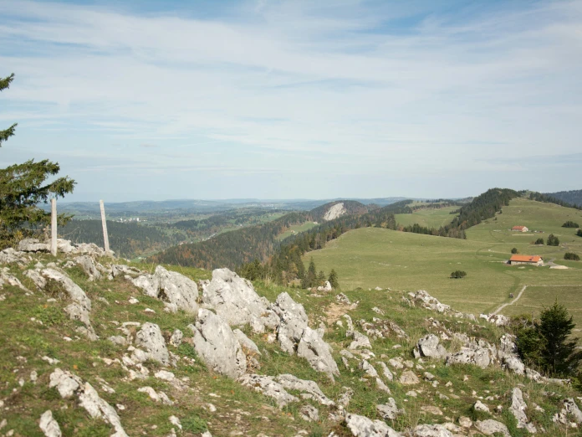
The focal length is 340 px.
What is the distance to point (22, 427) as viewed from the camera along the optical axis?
239 inches

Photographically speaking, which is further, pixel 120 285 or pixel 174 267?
pixel 174 267

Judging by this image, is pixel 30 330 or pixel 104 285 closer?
pixel 30 330

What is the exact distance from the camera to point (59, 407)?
6.79 metres

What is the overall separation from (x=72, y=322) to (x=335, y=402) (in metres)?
8.49

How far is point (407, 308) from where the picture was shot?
26665 millimetres

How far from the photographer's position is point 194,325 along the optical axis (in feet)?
41.0

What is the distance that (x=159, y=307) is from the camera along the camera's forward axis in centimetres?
1391

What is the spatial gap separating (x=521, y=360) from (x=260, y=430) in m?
17.7

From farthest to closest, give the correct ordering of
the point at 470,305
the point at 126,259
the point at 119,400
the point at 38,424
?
the point at 470,305
the point at 126,259
the point at 119,400
the point at 38,424

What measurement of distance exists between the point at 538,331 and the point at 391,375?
1181 cm

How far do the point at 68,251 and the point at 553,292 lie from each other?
8664cm

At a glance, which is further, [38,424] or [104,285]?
[104,285]

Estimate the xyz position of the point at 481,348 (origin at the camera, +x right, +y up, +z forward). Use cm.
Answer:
(912, -625, 1645)

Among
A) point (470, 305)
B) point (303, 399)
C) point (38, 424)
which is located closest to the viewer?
point (38, 424)

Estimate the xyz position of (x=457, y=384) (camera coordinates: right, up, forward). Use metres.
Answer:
(6.92, -6.89, 14.21)

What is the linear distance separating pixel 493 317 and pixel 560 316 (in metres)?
9.05

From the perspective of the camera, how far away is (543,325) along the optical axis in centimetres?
2001

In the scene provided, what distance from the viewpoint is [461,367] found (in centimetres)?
1567

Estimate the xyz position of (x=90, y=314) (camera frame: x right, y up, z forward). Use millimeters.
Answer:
(-6679, -3196, 11274)

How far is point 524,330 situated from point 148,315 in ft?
69.2

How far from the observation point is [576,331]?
48.6 m

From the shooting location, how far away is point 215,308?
606 inches
